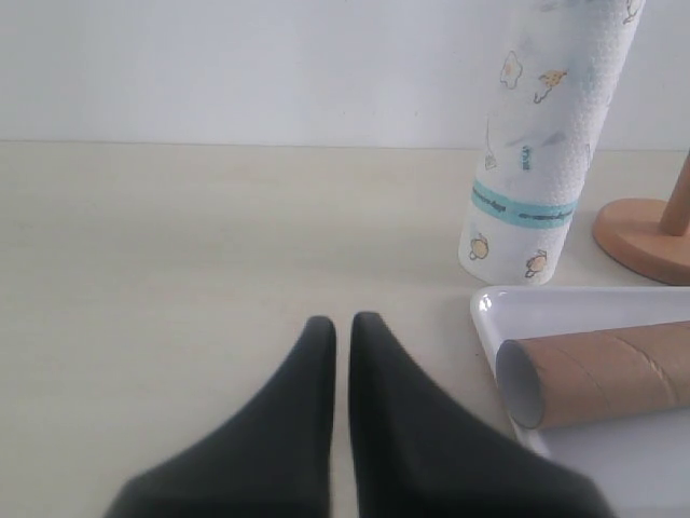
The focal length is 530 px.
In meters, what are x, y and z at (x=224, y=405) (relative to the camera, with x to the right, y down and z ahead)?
(-0.071, 0.102, 0.321)

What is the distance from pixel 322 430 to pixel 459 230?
453 millimetres

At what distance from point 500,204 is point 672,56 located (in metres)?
0.393

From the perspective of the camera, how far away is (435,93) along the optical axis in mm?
644

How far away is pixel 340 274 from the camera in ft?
1.440

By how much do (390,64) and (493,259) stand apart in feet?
0.981

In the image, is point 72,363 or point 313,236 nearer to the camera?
point 72,363

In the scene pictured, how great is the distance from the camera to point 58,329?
1.216 ft

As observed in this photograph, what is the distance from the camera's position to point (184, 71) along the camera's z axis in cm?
61.7

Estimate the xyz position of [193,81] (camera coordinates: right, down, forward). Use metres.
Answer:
(-0.175, -0.179, 0.624)

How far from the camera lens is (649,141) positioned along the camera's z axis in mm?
691

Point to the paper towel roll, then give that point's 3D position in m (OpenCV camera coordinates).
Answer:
[540,140], at (0.138, -0.066, 0.374)

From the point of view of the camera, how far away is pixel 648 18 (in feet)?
1.985

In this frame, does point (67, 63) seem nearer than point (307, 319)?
No

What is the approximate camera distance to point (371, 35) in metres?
0.603

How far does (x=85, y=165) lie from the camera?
0.597 m

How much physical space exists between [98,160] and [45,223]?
0.471 feet

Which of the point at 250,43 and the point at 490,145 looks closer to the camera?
the point at 490,145
